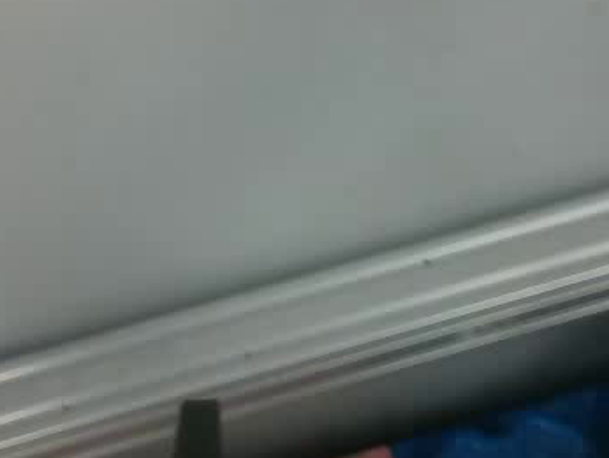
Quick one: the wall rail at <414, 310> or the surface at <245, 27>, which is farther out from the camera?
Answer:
The wall rail at <414, 310>.
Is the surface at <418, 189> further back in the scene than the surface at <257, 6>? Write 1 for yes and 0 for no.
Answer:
1
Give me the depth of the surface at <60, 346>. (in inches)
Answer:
23.9 inches.
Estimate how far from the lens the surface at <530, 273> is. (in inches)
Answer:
24.0 inches.
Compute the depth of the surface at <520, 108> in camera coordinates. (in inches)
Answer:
22.6 inches.
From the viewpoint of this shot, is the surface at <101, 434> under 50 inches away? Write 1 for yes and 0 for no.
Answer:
1
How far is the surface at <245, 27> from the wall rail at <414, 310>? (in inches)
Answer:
8.1 inches.
